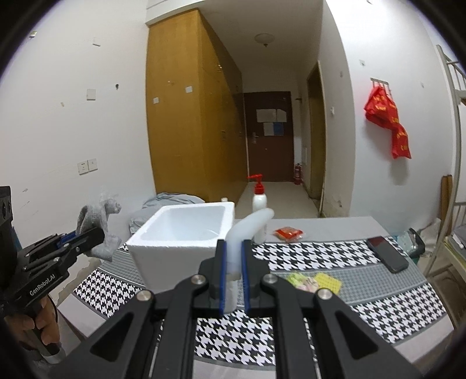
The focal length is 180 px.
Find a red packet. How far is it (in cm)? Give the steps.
Location: (288, 232)
Edges: (274, 230), (301, 237)
Size in pixels = √((301 - 274)² + (237 - 230)²) = 28 px
Real size ≈ 8.6 cm
Depth = focal length × real size / size in pixels = 180 × 8.6 / 28 = 55.3 cm
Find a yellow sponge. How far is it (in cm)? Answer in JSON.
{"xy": [327, 281], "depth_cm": 31.7}
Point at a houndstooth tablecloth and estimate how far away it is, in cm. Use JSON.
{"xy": [305, 256], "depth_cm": 43.3}
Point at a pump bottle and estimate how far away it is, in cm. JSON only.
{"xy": [259, 198], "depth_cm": 48.0}
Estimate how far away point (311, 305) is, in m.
0.064
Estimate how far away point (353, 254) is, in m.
0.398
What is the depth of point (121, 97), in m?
1.135
